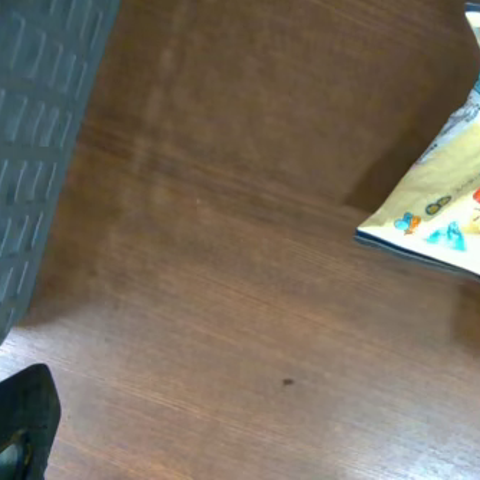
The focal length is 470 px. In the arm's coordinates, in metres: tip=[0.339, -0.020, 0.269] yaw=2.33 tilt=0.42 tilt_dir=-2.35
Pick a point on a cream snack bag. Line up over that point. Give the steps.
Cream snack bag: at (453, 219)
Going straight down, the gripper lands at: (293, 253)
Gap right in the image ≈ 0.107 m
Gap up in the image ≈ 0.029 m
Image right, in the arm's axes = (cos(yaw), sin(yaw)) = (cos(2.33), sin(2.33)) = (-0.688, 0.725)
Image up, in the arm's axes = (-sin(yaw), cos(yaw)) = (-0.725, -0.688)
Move = gap right × image right + gap up × image up = 0.107 × (-0.688, 0.725) + 0.029 × (-0.725, -0.688) = (-0.095, 0.058) m
Target = tip + move = (0.339, -0.020) + (-0.095, 0.058) = (0.244, 0.038) m
Length of the move = √((-0.095)² + 0.058²) = 0.111 m
Lined up before the move (within 0.02 m)? 0.111 ≥ 0.02, so no
